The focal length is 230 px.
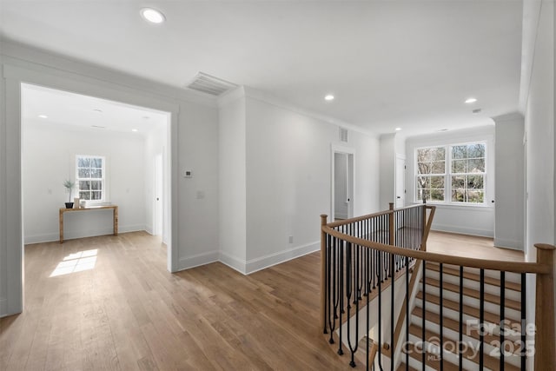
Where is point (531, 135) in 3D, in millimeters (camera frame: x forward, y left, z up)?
(2662, -2965, 580)

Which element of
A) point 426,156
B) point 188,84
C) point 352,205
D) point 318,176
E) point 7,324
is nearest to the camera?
point 7,324

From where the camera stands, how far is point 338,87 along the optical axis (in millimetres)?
3477

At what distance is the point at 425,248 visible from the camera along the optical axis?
169 inches

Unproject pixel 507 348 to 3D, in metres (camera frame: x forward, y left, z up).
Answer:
(2.83, -2.86, -2.03)

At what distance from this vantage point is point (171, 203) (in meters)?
3.52

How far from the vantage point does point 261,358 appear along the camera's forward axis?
186 cm

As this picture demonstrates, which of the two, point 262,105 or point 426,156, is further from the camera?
point 426,156

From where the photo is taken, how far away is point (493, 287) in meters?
3.33

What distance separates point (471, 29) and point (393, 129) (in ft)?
13.7

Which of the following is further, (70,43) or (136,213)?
(136,213)

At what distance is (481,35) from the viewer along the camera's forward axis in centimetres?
224

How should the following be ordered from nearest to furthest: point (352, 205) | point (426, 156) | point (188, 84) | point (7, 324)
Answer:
point (7, 324) → point (188, 84) → point (352, 205) → point (426, 156)

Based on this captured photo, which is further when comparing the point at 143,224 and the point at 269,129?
the point at 143,224

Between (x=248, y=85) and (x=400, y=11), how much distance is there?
6.92ft

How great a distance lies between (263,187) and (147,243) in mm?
3339

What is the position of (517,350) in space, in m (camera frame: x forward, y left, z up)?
(2.70, -2.84, -1.96)

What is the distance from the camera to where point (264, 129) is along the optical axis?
12.4 feet

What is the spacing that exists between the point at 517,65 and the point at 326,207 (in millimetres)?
3460

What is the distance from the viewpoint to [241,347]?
198 cm

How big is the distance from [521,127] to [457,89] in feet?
8.25

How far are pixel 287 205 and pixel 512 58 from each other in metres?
3.49

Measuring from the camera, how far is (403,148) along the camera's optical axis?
23.6 feet
